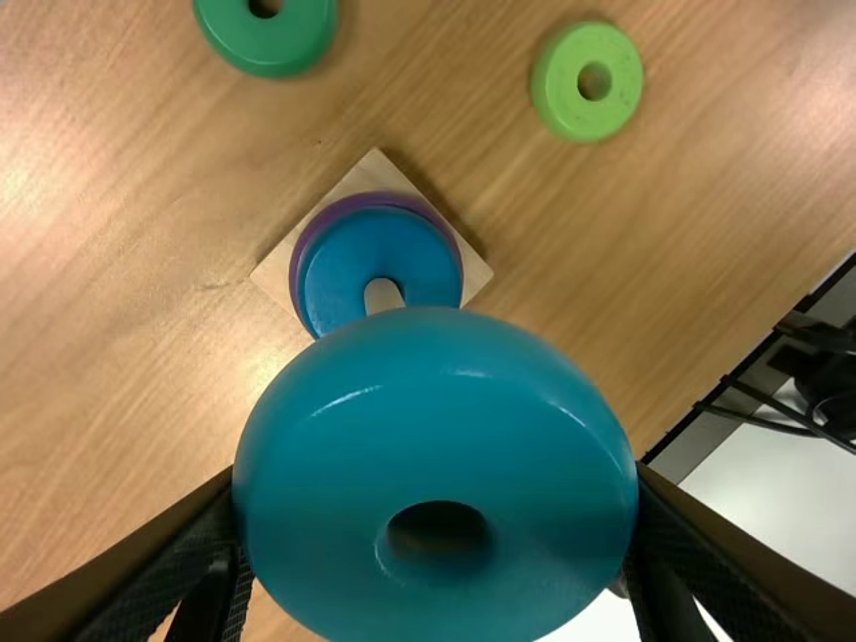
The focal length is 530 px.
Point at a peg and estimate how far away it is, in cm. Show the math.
Pixel: (384, 296)
Endpoints: (364, 299), (399, 290)
Apparent size = sqrt((399 - 364)^2 + (299 - 290)^2) = 36 px
Real size ≈ 1.4 cm
Depth = focal length * real size / apparent size = 530 * 1.4 / 36 = 20.6 cm
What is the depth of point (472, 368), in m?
0.07
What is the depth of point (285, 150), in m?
0.24
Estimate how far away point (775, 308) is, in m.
0.32
